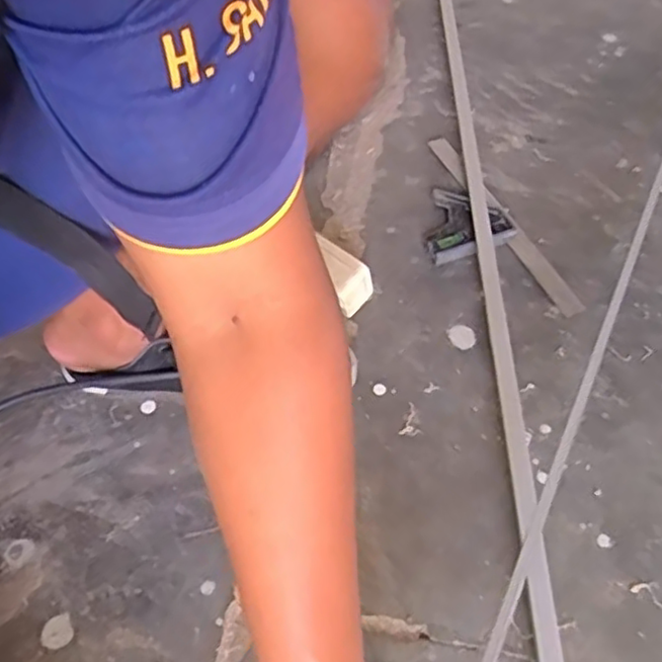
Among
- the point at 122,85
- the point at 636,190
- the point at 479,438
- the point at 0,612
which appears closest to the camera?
the point at 122,85

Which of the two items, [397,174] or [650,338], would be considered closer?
[650,338]

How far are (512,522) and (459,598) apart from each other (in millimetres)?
78

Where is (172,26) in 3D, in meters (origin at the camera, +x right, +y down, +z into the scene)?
(-0.051, -0.097, 0.220)

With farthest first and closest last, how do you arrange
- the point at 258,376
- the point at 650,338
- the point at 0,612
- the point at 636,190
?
the point at 636,190 > the point at 650,338 > the point at 0,612 > the point at 258,376

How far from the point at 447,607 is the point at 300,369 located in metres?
0.32

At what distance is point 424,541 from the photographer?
0.56m

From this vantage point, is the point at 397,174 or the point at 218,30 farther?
the point at 397,174

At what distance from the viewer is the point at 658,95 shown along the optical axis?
95.2 cm

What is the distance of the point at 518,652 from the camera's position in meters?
0.51

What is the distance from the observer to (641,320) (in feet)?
2.32

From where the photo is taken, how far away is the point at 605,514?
0.58 metres

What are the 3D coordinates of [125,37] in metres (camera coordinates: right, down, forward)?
(-0.065, -0.092, 0.216)

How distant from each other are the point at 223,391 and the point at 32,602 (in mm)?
332

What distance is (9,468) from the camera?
0.59m

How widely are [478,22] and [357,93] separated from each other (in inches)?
34.74

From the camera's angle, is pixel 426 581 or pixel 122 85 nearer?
pixel 122 85

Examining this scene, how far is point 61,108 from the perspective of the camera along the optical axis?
0.24 metres

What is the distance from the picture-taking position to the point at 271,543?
31.0 centimetres

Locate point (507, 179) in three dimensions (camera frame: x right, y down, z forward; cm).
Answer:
(22.0, -18.8, 83.5)

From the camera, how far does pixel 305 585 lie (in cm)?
31.2

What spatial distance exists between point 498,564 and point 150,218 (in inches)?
16.80

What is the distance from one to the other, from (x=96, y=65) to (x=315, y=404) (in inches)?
6.20
